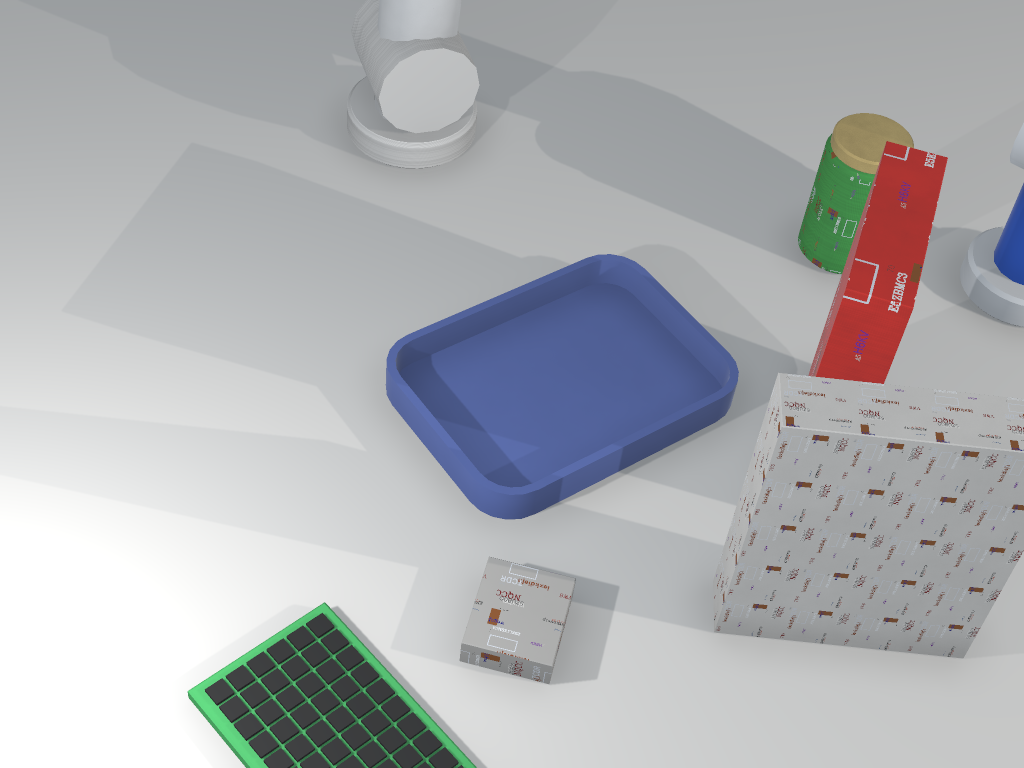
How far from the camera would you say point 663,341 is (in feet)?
4.847

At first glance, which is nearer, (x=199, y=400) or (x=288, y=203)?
(x=199, y=400)

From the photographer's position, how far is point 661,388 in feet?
4.714

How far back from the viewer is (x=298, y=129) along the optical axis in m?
1.647

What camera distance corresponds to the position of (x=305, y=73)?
171.1 cm

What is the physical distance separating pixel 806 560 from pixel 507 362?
1.246 ft

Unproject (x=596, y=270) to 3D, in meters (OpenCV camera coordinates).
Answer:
(0.082, -0.111, 1.508)

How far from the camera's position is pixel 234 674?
46.63 inches

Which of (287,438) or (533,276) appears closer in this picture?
(287,438)

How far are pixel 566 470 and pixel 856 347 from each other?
0.908ft

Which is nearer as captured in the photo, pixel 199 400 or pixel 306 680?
pixel 306 680

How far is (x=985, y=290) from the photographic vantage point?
1527 mm

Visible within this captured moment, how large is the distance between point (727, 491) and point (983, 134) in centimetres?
62.9

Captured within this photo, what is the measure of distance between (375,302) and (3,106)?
0.482 meters

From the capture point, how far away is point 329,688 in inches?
46.71

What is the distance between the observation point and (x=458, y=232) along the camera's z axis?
5.118 feet

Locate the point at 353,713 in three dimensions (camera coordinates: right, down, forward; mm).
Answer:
(-120, 250, 1174)
